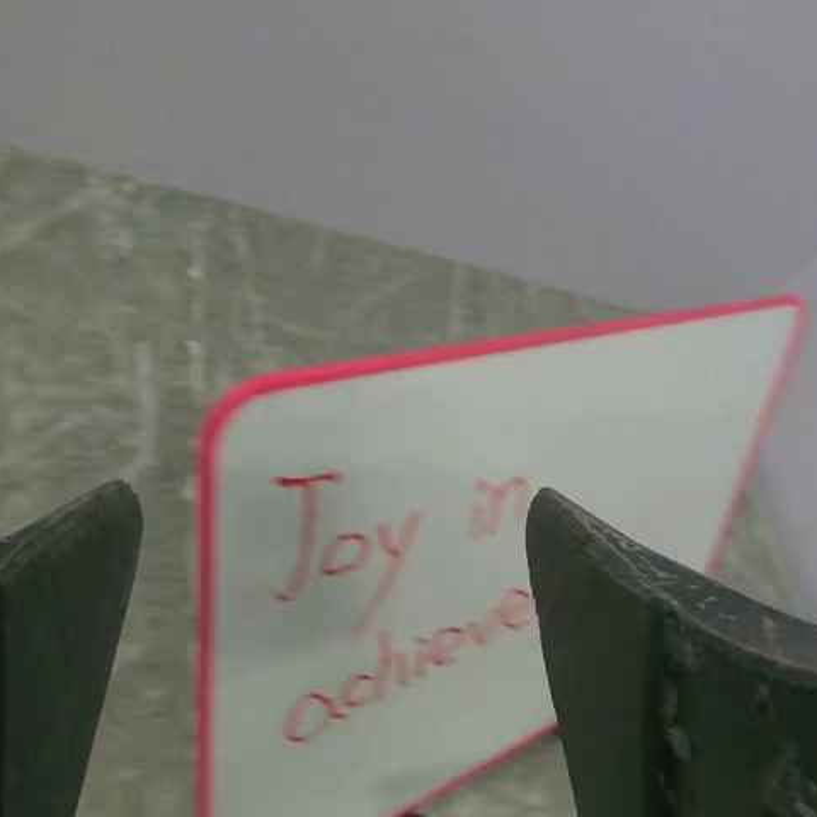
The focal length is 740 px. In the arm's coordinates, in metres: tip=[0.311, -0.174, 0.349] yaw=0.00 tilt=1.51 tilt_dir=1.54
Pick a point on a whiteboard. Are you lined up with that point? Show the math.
Whiteboard: pixel (382, 458)
Going straight down, the gripper lands at: (77, 761)
Gap right in the picture ≈ 0.068 m
Gap up in the picture ≈ 0.087 m
Picture right, in the arm's axes = (cos(yaw), sin(yaw)) = (cos(0.00), sin(0.00)) = (1.000, 0.000)
Picture up, in the arm's axes = (-sin(yaw), cos(yaw)) = (0.000, 1.000)
Move = gap right × picture right + gap up × picture up = 0.068 × (1.000, 0.000) + 0.087 × (0.000, 1.000) = (0.068, 0.087) m
Goal = tip + move = (0.311, -0.174) + (0.068, 0.087) = (0.379, -0.087) m
Length of the move = √(0.068² + 0.087²) = 0.110 m
Lined up (within 0.02 m)? 0.110 ≥ 0.02, so no
